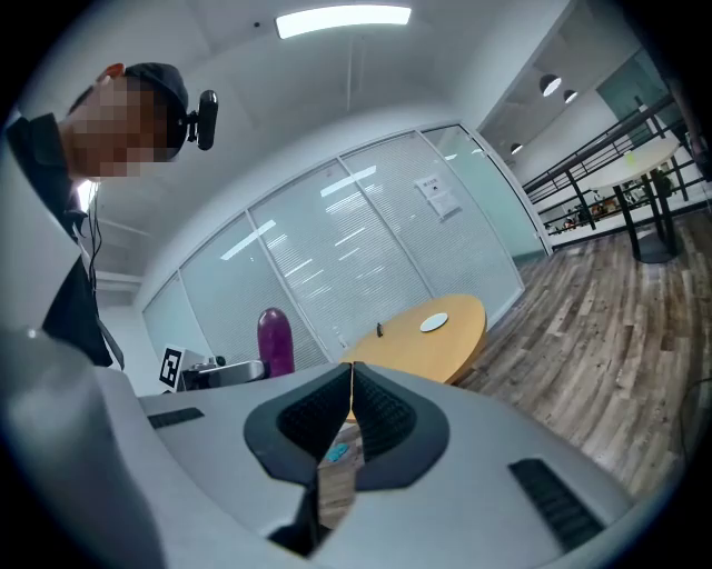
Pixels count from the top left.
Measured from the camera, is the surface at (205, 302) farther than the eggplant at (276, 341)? yes
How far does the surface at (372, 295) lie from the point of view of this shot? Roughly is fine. Estimated at 145 centimetres.
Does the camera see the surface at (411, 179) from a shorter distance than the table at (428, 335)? no
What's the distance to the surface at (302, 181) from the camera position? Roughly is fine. It's roughly 152 centimetres from the lens.
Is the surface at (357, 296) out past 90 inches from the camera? no
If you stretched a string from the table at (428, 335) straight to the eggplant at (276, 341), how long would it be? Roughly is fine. Straight line: 72 centimetres.
